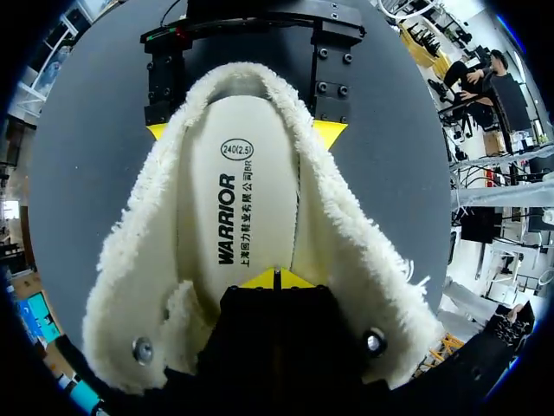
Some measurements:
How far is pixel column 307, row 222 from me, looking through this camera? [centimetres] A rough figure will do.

Approximately 9 centimetres.

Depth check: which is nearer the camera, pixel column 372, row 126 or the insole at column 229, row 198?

Closer: the insole at column 229, row 198

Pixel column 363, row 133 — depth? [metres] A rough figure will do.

0.13 metres.

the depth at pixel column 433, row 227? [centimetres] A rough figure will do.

It's roughly 14 centimetres from the lens.

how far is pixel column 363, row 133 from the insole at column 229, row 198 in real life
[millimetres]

Around 115 millimetres.

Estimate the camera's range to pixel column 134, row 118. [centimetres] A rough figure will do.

Depth: 11 centimetres.

